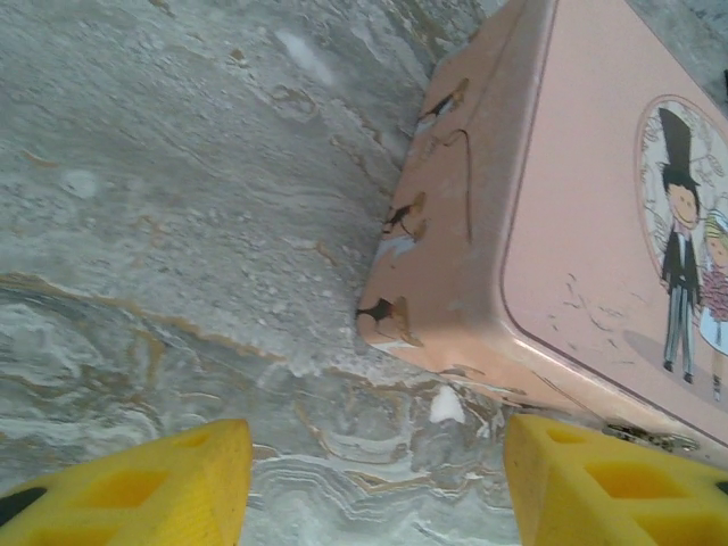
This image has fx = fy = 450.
Query: Give me the range from the camera to the glossy pink box at (549, 272). Answer in inches. No need to be exact.
Result: 6
Query: Tell me the sideways distance I'd have to cover to line up with the glossy pink box at (549, 272). Answer in inches. No need to be exact. Count right as positive.
Result: +2
